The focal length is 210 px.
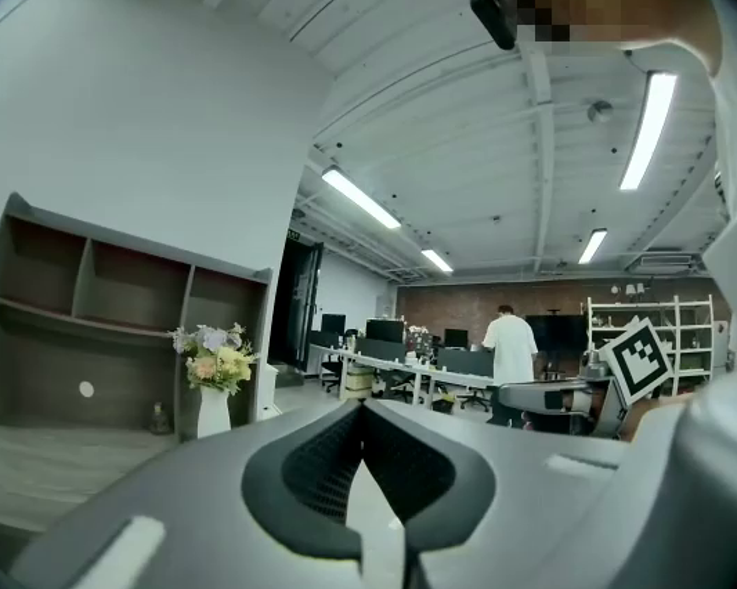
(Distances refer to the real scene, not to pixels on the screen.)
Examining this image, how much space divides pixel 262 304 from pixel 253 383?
278mm

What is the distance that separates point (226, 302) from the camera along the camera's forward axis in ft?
2.170

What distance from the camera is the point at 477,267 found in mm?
4554

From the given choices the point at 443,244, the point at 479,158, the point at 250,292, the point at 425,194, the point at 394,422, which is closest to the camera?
the point at 394,422

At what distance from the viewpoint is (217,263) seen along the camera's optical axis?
0.636 meters

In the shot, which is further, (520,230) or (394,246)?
(394,246)

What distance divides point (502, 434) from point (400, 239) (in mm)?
4039

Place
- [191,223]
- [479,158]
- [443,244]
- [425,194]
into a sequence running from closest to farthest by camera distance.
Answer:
[191,223], [479,158], [425,194], [443,244]

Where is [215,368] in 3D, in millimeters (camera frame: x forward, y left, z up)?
(399, 354, -172)

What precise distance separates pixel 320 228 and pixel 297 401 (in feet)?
9.837

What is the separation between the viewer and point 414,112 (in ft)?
4.694

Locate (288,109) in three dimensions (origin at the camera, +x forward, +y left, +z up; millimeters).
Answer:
(851, 415, 986)

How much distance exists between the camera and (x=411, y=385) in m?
3.492

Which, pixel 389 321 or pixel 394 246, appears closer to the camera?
pixel 389 321

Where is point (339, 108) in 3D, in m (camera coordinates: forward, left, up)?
(1.443, 0.236, 1.610)

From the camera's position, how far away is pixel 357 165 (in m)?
2.147

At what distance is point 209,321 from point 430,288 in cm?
527.9

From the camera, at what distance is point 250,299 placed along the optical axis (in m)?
0.735

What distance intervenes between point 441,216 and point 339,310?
9.458 ft

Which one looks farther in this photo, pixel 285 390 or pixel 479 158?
pixel 285 390

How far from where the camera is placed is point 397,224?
253.6cm

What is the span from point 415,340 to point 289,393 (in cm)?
208.9

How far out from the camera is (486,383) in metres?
1.815
